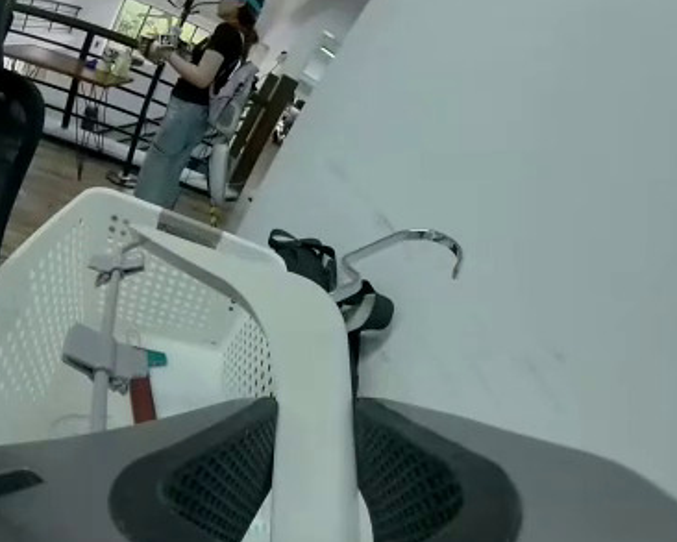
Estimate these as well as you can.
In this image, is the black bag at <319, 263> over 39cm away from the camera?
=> Yes
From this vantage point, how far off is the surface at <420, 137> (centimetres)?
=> About 52.7cm
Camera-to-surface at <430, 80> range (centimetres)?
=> About 54.0cm
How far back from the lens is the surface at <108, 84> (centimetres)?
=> About 124.9cm
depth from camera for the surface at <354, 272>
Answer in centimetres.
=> About 56.9cm
